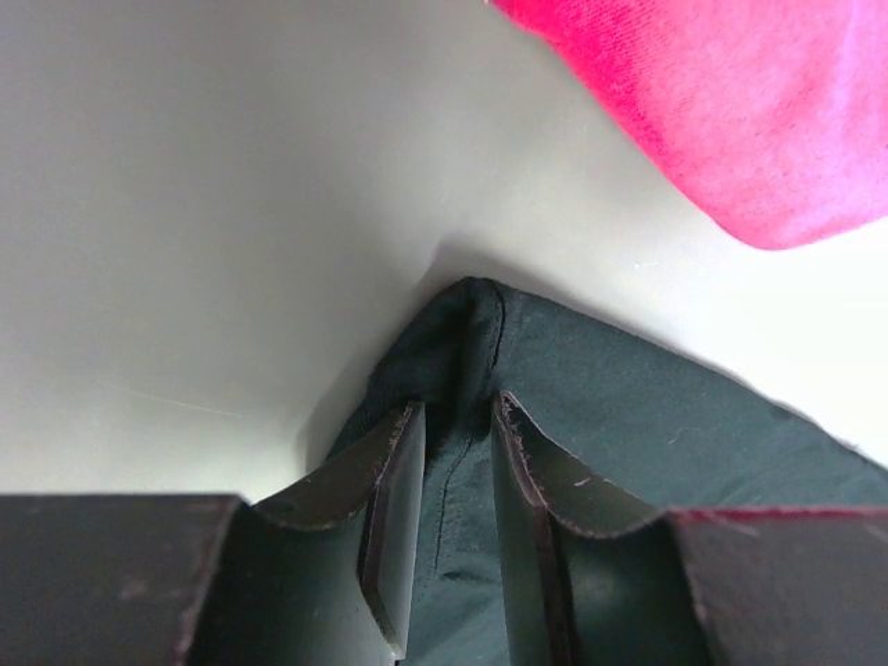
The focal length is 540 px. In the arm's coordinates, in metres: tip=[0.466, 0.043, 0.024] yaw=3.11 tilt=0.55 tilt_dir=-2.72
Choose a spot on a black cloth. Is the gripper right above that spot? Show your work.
Black cloth: pixel (663, 426)
Where the gripper would land: (454, 403)
Offset right in the picture ≈ 0.095 m
Offset up in the picture ≈ -0.057 m
Picture right, in the arm's axes = (cos(yaw), sin(yaw)) = (cos(3.11), sin(3.11)) = (-1.000, 0.032)
Picture up, in the arm's axes = (-sin(yaw), cos(yaw)) = (-0.032, -1.000)
Move = offset right · picture right + offset up · picture up = 0.095 · (-1.000, 0.032) + (-0.057) · (-0.032, -1.000) = (-0.093, 0.060) m
New position = tip + move = (0.466, 0.043) + (-0.093, 0.060) = (0.373, 0.103) m
Distance to move = √((-0.093)² + 0.060²) = 0.111 m
Lined up (within 0.02 m)? 0.111 ≥ 0.02, so no
